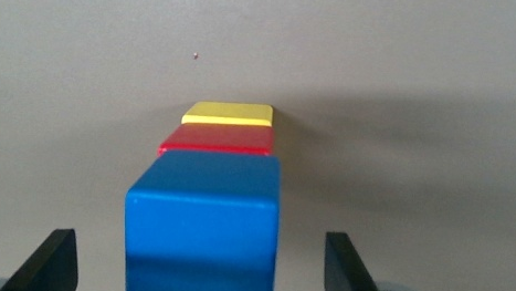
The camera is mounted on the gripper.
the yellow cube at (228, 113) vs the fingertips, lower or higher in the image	Higher.
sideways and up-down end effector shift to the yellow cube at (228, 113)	Right: 0.8 cm; up: 3.5 cm.
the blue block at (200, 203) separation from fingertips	4.3 cm.
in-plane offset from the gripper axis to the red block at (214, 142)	Right: 0.3 cm; up: 3.5 cm.
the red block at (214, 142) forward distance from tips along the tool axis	1.8 cm.
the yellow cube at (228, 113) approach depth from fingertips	8.9 cm.
